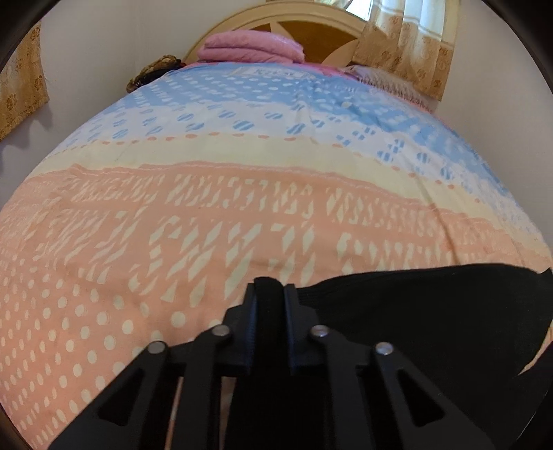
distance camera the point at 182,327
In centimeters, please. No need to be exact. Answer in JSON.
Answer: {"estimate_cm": 11}
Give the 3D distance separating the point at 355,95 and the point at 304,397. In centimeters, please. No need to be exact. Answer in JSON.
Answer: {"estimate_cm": 78}
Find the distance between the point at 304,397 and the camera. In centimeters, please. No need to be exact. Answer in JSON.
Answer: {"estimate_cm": 9}
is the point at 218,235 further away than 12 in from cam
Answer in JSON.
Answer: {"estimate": false}
